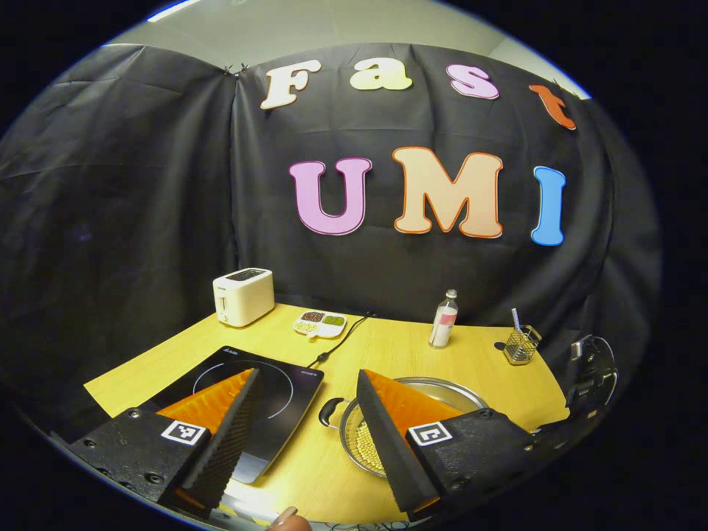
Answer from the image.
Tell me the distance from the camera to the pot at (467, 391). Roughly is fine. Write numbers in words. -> Thirty-five centimetres.
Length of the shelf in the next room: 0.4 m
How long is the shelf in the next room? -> The shelf in the next room is 0.4 m long.
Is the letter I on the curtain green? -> No, the letter I is blue.
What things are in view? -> Toaster, cooktop, pan, bottle, divided dish, wire holder, letters, curtain, table, gripper jaws
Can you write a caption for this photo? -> A gripper reaches over a yellow table of kitchen items beneath colorful letters on a black curtain.
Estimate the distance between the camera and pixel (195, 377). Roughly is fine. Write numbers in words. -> Thirty-three centimetres.
